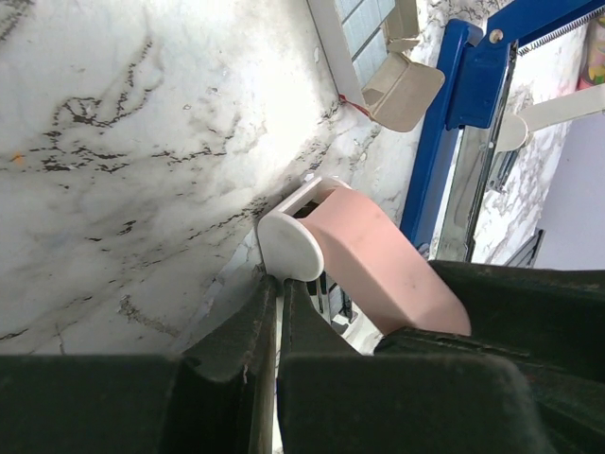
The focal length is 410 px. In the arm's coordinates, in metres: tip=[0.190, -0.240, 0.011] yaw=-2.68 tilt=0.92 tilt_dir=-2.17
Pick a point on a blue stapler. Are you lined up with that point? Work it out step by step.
Blue stapler: at (479, 52)
Going straight down, the gripper lands at: (281, 283)
Error right in the picture ≈ 0.126 m
Error up in the picture ≈ 0.074 m
Picture right, in the arm's axes = (cos(yaw), sin(yaw)) = (cos(-2.68), sin(-2.68)) = (-0.895, -0.445)
Picture up, in the arm's axes = (-sin(yaw), cos(yaw)) = (0.445, -0.895)
Move = error right * picture right + error up * picture up = 0.126 * (-0.895, -0.445) + 0.074 * (0.445, -0.895) = (-0.080, -0.122) m
Target = tip + move = (0.190, -0.240) + (-0.080, -0.122) = (0.110, -0.362) m
Length of the move = sqrt((-0.080)^2 + (-0.122)^2) = 0.146 m
Lined up (within 0.02 m)? 0.146 >= 0.02, so no
